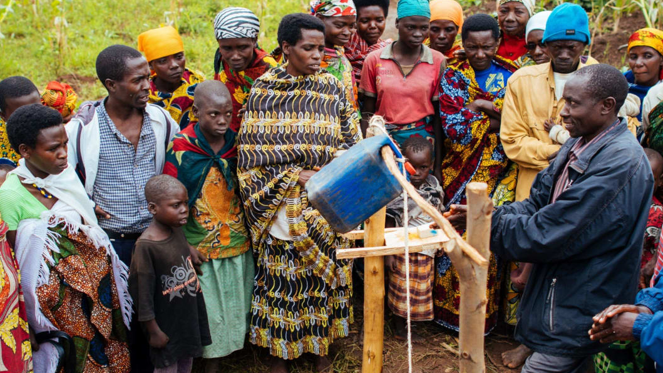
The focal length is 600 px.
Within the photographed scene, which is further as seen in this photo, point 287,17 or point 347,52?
point 347,52

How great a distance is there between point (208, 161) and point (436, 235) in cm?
188

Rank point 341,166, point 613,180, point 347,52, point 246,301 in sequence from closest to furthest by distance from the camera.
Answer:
point 341,166 → point 613,180 → point 246,301 → point 347,52

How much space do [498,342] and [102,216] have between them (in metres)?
3.07

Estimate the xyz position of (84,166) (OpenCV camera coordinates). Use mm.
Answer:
(-1440, -118, 3521)

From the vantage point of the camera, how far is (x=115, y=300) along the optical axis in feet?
11.4

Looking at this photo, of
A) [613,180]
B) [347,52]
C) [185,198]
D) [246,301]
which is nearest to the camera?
[613,180]

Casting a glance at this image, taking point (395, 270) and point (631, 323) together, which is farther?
point (395, 270)

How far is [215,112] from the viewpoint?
3668 mm

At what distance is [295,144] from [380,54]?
1295 mm

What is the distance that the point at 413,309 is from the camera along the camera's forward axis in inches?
176

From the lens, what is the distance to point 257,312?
407cm

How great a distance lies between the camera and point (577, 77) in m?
2.94

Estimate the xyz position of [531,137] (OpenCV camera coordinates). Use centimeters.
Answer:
(137, -33, 406)

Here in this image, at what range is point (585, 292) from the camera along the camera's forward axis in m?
2.87

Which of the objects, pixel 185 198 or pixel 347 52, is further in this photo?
pixel 347 52

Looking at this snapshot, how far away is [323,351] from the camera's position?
4.09 m

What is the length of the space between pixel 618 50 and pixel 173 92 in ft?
19.5

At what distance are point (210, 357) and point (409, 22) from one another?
9.20 ft

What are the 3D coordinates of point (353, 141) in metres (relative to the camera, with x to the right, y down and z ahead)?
(0.15, -0.31, 4.05)

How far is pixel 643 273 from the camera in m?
3.50

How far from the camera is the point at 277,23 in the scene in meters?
9.10

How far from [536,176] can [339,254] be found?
1495mm
